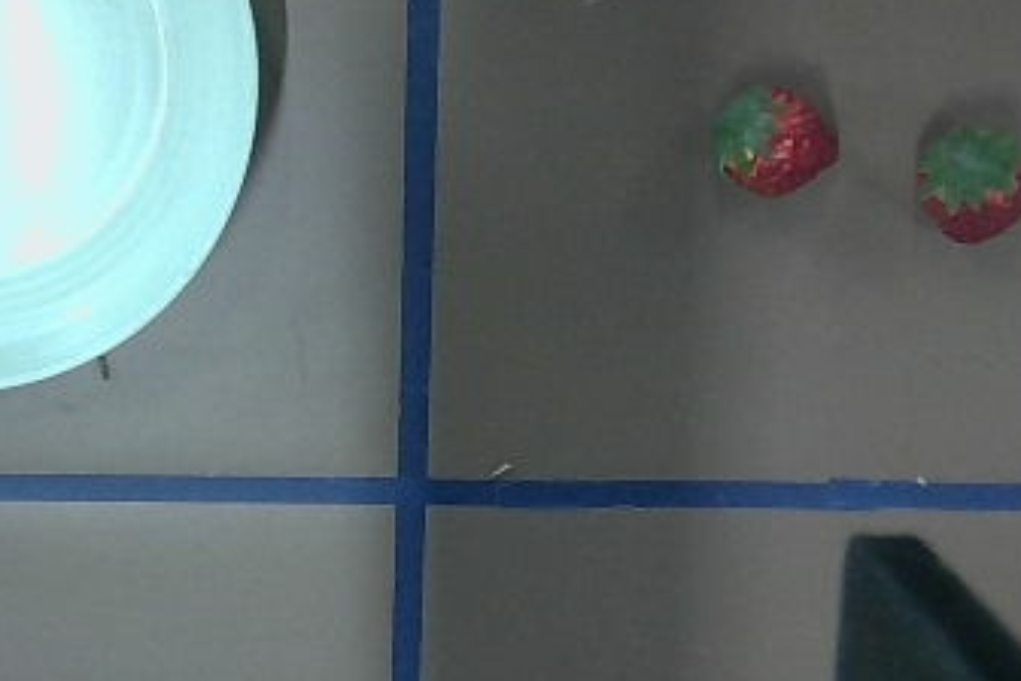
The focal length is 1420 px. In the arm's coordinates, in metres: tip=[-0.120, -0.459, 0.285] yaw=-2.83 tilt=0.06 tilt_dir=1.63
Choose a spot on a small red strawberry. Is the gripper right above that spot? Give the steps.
Small red strawberry: at (776, 144)
Spot straight below the gripper: (383, 102)
Error right in the image ≈ 0.112 m
Error up in the image ≈ -0.009 m
Image right, in the arm's axes = (cos(yaw), sin(yaw)) = (cos(-2.83), sin(-2.83)) = (-0.952, -0.307)
Image up, in the arm's axes = (-sin(yaw), cos(yaw)) = (0.307, -0.952)
Move = error right × image right + error up × image up = 0.112 × (-0.952, -0.307) + (-0.009) × (0.307, -0.952) = (-0.109, -0.026) m
Goal = tip + move = (-0.120, -0.459) + (-0.109, -0.026) = (-0.229, -0.485) m
Distance to move = √((-0.109)² + (-0.026)²) = 0.112 m
Lined up (within 0.02 m)? 0.112 ≥ 0.02, so no
